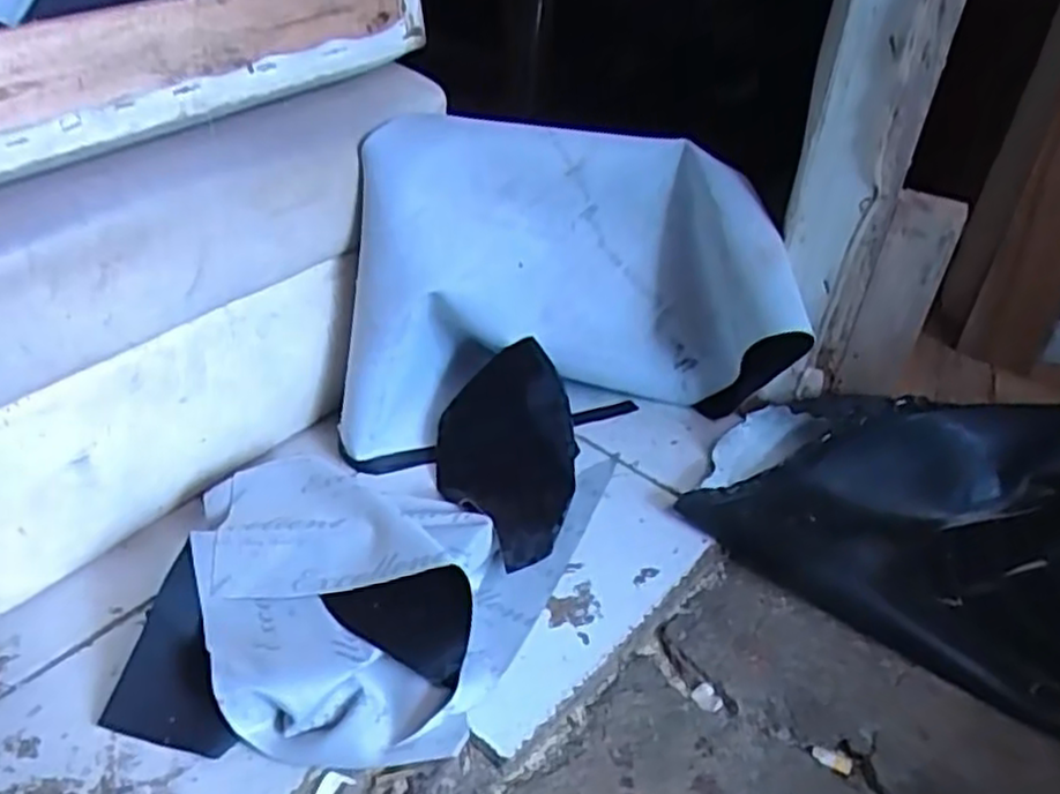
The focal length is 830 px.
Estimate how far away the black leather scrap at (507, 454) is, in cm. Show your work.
Edges: (510, 345), (510, 572)
True span ≈ 20.1 cm
Span in pixels = 572 - 345 = 227 px
Depth = focal length * true span / span in pixels = 830 * 20.1 / 227 = 73.5 cm
